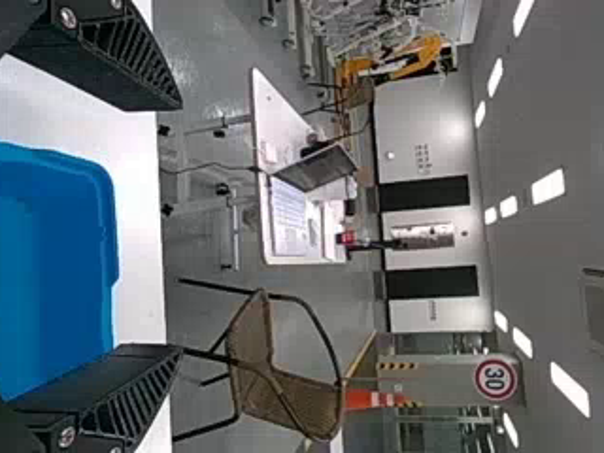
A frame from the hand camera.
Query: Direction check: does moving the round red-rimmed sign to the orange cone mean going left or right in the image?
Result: Left
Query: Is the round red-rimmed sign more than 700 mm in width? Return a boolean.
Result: False
